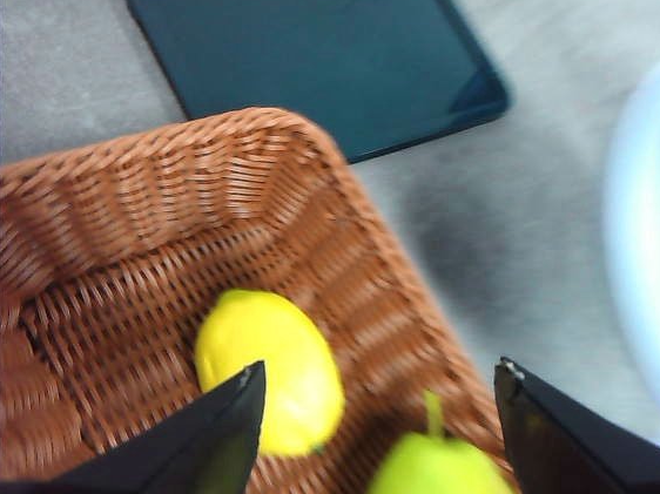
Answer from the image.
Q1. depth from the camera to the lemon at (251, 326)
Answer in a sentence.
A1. The range from the camera to the lemon at (251, 326) is 9.1 inches.

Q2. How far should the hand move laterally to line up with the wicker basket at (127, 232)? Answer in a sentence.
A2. The lateral move that lines the hand up with the wicker basket is 5.0 inches left.

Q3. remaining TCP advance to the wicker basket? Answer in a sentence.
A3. For the fingertips to be even with the wicker basket, the arm must advance 5.5 inches.

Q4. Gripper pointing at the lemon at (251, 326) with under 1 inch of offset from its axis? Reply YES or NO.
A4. NO

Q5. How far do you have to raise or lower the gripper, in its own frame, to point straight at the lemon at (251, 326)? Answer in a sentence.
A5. In the gripper's frame, the vertical correction needed to align with the lemon at (251, 326) is 1.3 inches down.

